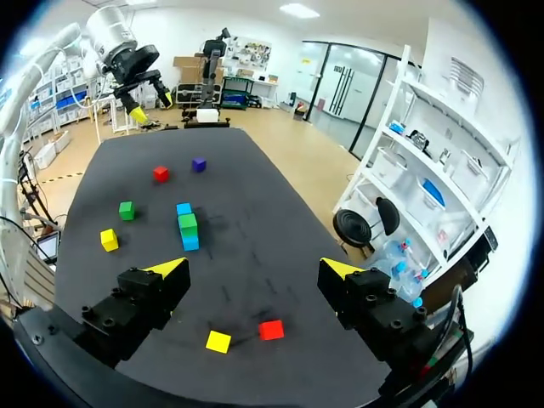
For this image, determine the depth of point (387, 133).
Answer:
about 104.9 cm
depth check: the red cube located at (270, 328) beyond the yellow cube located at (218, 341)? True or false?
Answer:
true
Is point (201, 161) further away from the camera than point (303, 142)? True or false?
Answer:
false
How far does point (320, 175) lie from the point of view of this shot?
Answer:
about 214.5 cm
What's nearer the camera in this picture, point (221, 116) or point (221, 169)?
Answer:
point (221, 169)
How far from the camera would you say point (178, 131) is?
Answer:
about 69.5 cm
